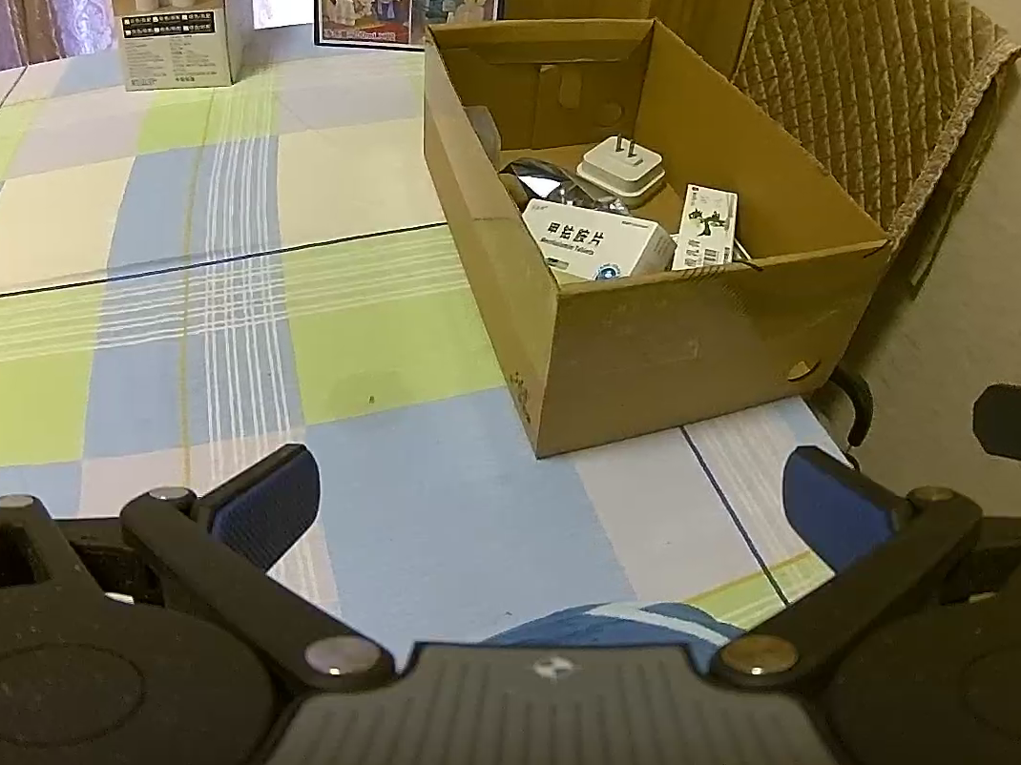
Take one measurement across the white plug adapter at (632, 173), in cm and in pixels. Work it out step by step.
Real size ≈ 6.9 cm
Opposite edges: (586, 151), (659, 187)
Size in the image = √((659 - 586)² + (187 - 151)²) = 81 px
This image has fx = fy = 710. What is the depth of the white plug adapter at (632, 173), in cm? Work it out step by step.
Distance = focal length · real size / size in the image = 710 · 6.9 / 81 = 60.5 cm
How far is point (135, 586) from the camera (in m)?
0.081
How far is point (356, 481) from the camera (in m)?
0.373
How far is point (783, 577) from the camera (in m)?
0.348
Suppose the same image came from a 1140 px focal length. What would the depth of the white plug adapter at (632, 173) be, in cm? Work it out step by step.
Distance = focal length · real size / size in the image = 1140 · 6.9 / 81 = 97.1 cm
